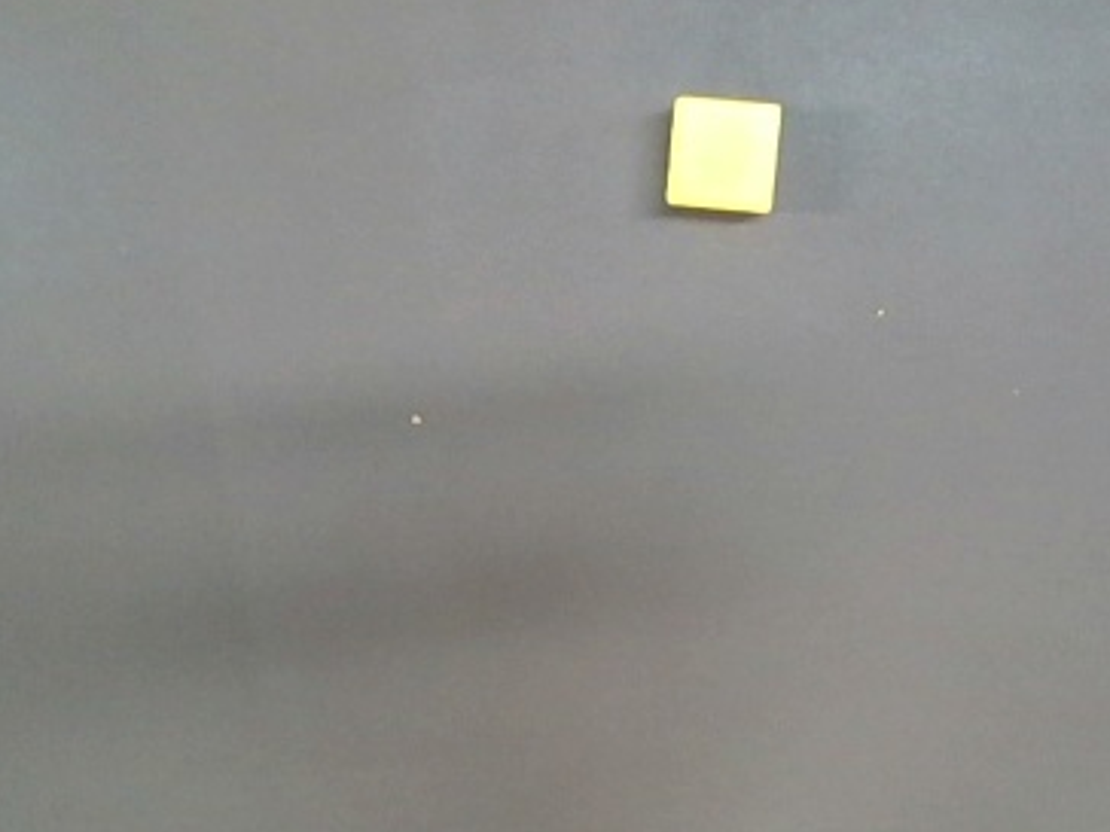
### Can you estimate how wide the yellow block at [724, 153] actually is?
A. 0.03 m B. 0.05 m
B

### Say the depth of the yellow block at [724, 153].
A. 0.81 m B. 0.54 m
B

